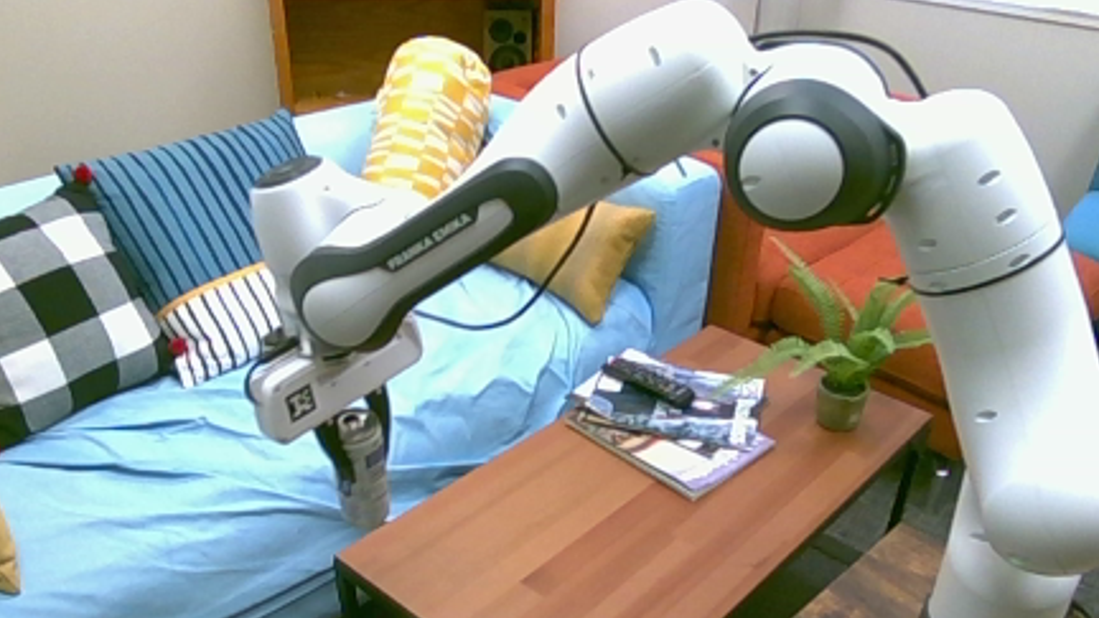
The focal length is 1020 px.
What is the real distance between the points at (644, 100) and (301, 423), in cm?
48.6
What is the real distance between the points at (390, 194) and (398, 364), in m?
0.218
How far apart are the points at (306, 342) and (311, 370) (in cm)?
3.1
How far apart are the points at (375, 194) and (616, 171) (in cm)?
25.0
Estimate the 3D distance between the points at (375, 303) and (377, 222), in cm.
9.3
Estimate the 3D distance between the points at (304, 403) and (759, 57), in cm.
54.5
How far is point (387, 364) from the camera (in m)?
1.090
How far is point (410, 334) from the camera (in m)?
1.097
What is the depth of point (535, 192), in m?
0.787
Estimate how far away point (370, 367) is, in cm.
107.3
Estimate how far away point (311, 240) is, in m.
0.935
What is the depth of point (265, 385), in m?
0.993
